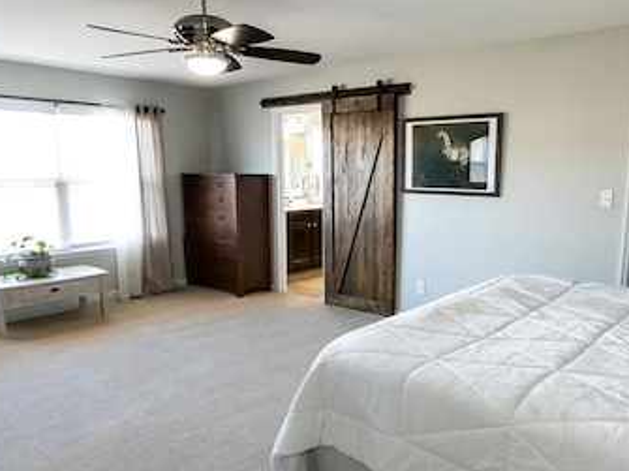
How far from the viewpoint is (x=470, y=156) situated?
439 cm

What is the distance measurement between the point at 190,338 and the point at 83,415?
56.0 inches

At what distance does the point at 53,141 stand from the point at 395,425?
5.07 meters

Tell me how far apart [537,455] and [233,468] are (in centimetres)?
161

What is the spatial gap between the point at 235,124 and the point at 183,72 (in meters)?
1.05

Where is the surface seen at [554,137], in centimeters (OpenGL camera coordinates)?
(187, 74, -391)

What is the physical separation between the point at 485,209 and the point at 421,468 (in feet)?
10.1

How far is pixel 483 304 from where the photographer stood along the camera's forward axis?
255 cm

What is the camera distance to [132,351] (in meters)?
4.25

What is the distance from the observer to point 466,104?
4.41 m

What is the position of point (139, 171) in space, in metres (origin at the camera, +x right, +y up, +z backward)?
(-1.91, 0.69, -6.13)

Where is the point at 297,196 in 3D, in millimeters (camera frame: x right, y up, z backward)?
(-222, 596, -8419)

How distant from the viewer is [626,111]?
3.54 meters

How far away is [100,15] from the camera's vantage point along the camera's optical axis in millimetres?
3624

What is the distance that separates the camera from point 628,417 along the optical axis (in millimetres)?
1378

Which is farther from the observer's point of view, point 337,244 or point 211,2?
point 337,244

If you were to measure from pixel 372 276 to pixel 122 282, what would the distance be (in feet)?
9.26

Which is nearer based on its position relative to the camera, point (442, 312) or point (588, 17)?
point (442, 312)

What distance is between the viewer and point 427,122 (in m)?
4.66

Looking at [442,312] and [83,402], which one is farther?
[83,402]

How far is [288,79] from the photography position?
19.0ft

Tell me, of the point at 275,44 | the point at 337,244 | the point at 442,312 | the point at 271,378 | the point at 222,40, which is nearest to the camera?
the point at 442,312

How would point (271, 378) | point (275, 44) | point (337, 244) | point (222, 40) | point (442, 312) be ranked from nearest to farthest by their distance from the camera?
point (442, 312) < point (222, 40) < point (271, 378) < point (275, 44) < point (337, 244)
